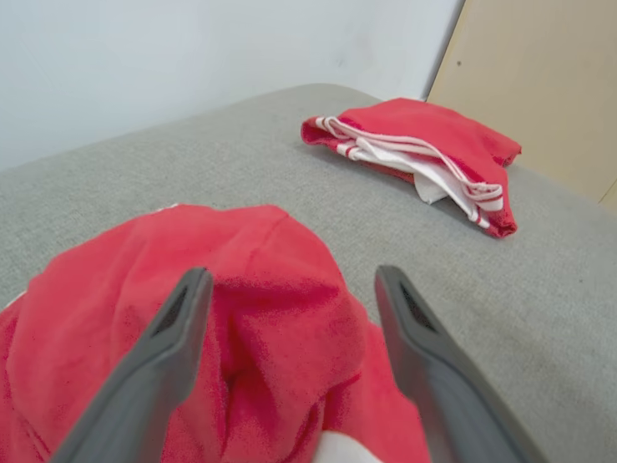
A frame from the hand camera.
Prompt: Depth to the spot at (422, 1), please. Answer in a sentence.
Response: The camera sees the spot at (422, 1) at a depth of 107.3 centimetres.

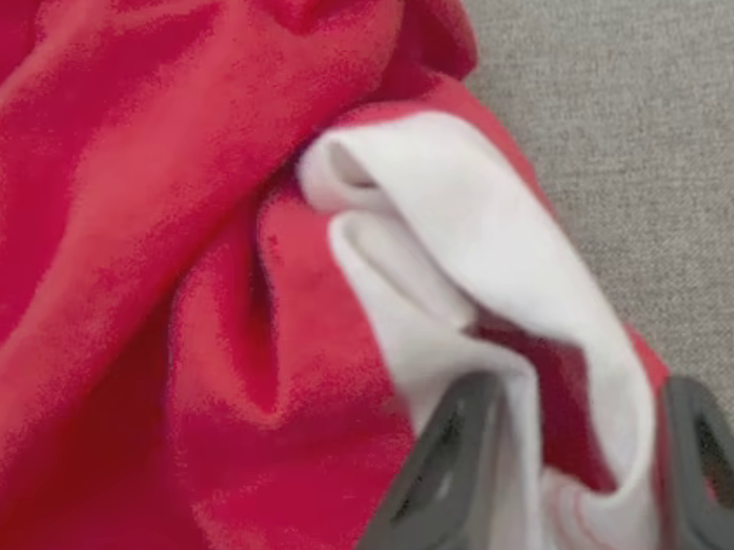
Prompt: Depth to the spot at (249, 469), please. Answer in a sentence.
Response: The camera sees the spot at (249, 469) at a depth of 10.5 centimetres.

